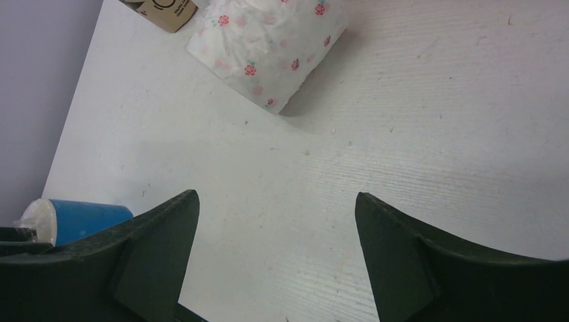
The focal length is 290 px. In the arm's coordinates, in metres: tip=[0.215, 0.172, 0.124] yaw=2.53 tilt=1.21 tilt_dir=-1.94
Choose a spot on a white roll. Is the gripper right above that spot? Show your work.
White roll: at (262, 41)
Spot straight below the gripper: (357, 214)
Error right in the picture ≈ -0.039 m
Error up in the picture ≈ 0.131 m
Picture right, in the arm's axes = (cos(yaw), sin(yaw)) = (cos(2.53), sin(2.53)) = (-0.819, 0.574)
Picture up, in the arm's axes = (-sin(yaw), cos(yaw)) = (-0.574, -0.819)
Move = error right × picture right + error up × picture up = -0.039 × (-0.819, 0.574) + 0.131 × (-0.574, -0.819) = (-0.043, -0.130) m
Goal = tip + move = (0.215, 0.172) + (-0.043, -0.130) = (0.172, 0.042) m
Distance to move = √((-0.043)² + (-0.130)²) = 0.137 m
Lined up (within 0.02 m)? 0.137 ≥ 0.02, so no
